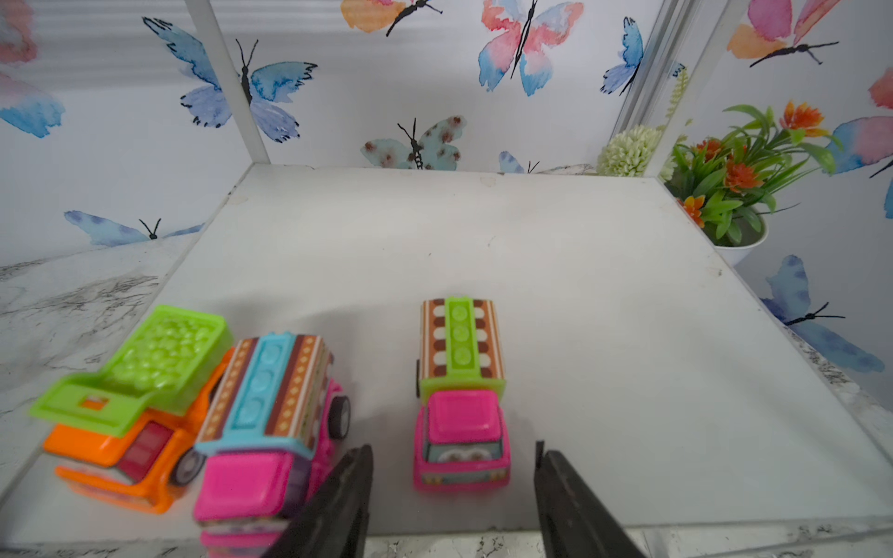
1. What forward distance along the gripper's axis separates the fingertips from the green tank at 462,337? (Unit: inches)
0.6
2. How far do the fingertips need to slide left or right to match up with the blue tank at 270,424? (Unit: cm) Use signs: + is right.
-4.4
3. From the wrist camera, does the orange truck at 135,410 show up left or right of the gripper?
left
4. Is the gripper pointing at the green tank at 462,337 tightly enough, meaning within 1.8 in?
yes
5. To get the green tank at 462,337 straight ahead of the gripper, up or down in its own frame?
up
